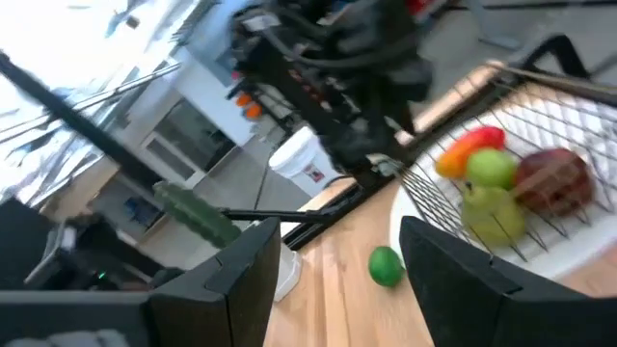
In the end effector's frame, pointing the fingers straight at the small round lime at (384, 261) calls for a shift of 10.5 cm right and 24.0 cm down.
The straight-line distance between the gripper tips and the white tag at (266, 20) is 39.6 cm.
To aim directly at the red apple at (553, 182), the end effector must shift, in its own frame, down.
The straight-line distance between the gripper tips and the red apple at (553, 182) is 36.3 cm.
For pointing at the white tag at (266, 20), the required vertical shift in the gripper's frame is up.
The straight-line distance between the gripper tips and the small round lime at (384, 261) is 40.6 cm.
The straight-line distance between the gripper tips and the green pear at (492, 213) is 34.0 cm.
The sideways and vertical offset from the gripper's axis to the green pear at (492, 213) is 21.0 cm right and 11.9 cm down.
